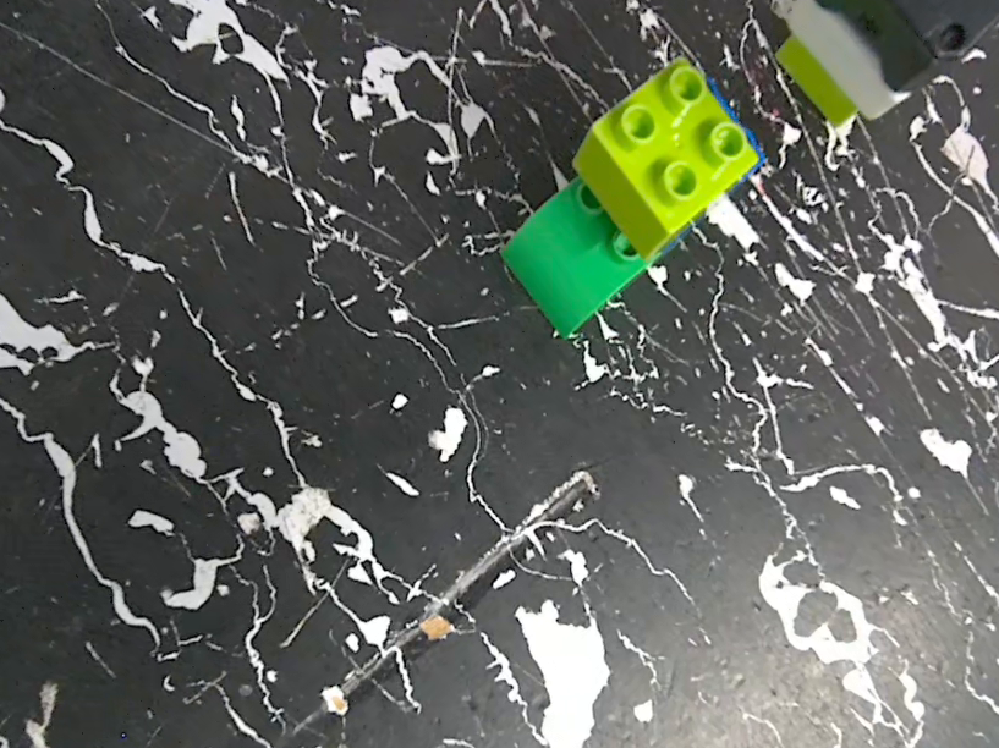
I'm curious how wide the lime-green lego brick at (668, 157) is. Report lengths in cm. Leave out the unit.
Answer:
3.6
